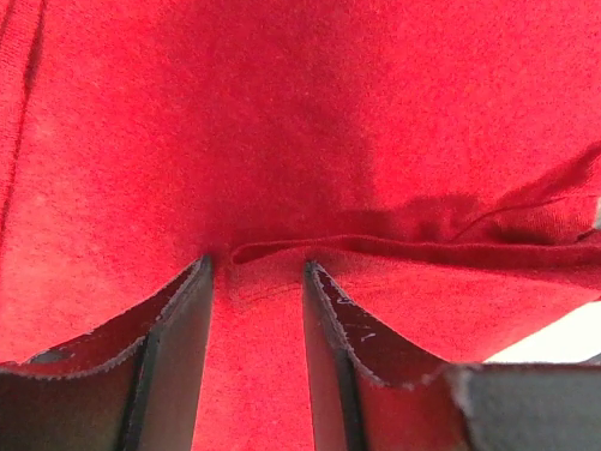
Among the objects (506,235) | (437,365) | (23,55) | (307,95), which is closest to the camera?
(437,365)

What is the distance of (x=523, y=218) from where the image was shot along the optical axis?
15.9cm

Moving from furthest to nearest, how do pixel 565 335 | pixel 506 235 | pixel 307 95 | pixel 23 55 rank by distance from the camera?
pixel 565 335 → pixel 506 235 → pixel 307 95 → pixel 23 55

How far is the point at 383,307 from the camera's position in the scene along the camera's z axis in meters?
0.171

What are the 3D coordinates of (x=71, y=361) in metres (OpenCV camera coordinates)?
(-0.035, 0.021, 0.069)

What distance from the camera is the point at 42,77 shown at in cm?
10.3

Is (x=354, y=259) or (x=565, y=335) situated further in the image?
(x=565, y=335)

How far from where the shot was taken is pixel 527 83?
0.437 feet

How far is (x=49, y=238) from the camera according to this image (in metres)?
0.129

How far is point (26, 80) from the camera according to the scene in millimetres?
103

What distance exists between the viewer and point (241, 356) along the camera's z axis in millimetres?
178

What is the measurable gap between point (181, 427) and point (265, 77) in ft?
0.279

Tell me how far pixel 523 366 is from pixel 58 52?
0.107 metres

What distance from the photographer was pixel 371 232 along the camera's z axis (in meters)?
0.153

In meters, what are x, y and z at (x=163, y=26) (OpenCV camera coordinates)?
(-0.031, -0.044, 0.102)

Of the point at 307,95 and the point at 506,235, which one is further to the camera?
the point at 506,235

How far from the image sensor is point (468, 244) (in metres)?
0.158

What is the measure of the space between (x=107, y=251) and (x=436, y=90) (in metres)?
0.103

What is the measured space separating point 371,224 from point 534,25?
0.070 metres

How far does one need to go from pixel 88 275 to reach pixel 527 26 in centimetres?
14.1

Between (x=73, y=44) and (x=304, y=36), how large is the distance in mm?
52

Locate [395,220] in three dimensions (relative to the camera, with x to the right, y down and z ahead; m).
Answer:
(0.030, -0.002, 0.153)

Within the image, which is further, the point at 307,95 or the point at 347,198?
the point at 347,198
